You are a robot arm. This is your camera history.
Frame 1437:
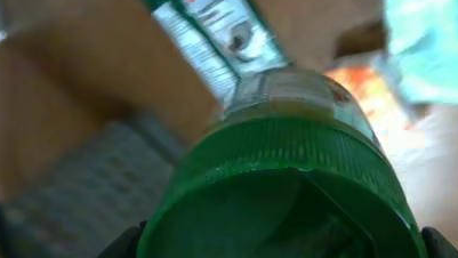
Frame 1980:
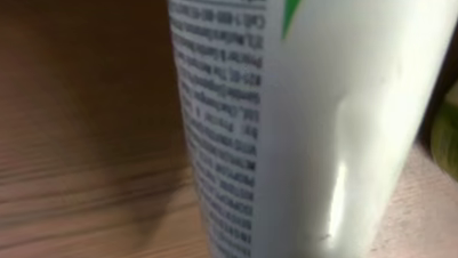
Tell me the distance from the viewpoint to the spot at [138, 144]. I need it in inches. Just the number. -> 5.6
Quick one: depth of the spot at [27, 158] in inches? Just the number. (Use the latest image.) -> 5.5
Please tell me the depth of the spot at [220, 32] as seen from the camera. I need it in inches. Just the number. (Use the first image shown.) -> 13.9
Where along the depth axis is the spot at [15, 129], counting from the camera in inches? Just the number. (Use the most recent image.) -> 5.3
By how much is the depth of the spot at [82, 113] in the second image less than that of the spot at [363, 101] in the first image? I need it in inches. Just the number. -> 5.5
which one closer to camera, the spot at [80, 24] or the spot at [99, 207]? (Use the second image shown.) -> spot at [80, 24]
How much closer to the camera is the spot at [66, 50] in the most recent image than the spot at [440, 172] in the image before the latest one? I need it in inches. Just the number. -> 7.3
